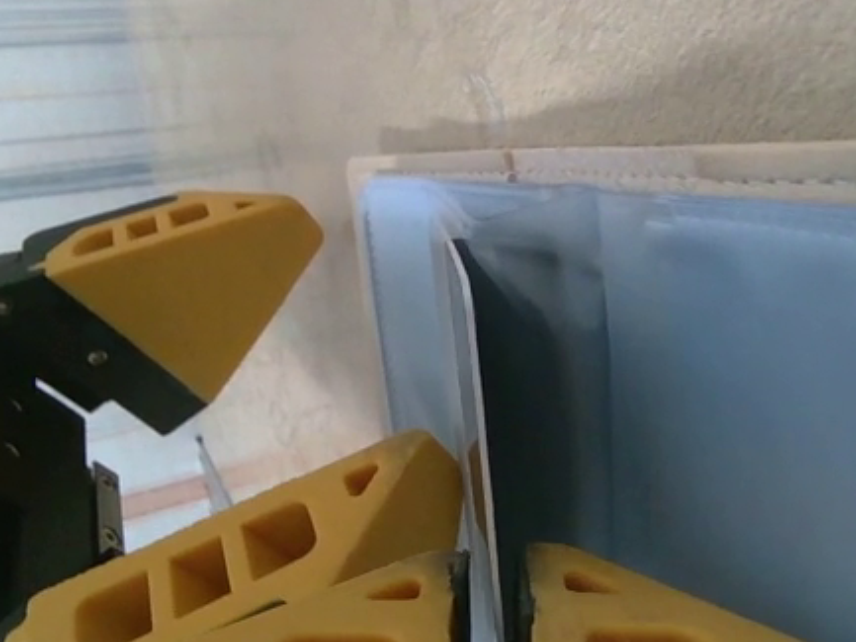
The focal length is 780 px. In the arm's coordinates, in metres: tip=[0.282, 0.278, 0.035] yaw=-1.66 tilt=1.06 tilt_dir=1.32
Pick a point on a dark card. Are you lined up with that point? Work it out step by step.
Dark card: pixel (524, 368)
Going straight down, the gripper lands at: (600, 543)
Gap right in the image: about -0.013 m
Gap up in the image: about 0.020 m
Image right, in the arm's axes = (cos(yaw), sin(yaw)) = (cos(-1.66), sin(-1.66)) = (-0.089, -0.996)
Image up, in the arm's axes = (-sin(yaw), cos(yaw)) = (0.996, -0.089)
Move = gap right * image right + gap up * image up = -0.013 * (-0.089, -0.996) + 0.020 * (0.996, -0.089) = (0.021, 0.011) m
New position = tip + move = (0.282, 0.278) + (0.021, 0.011) = (0.303, 0.289) m
Distance to move = sqrt(0.021^2 + 0.011^2) = 0.024 m
Lined up (within 0.02 m)? 0.024 >= 0.02, so no
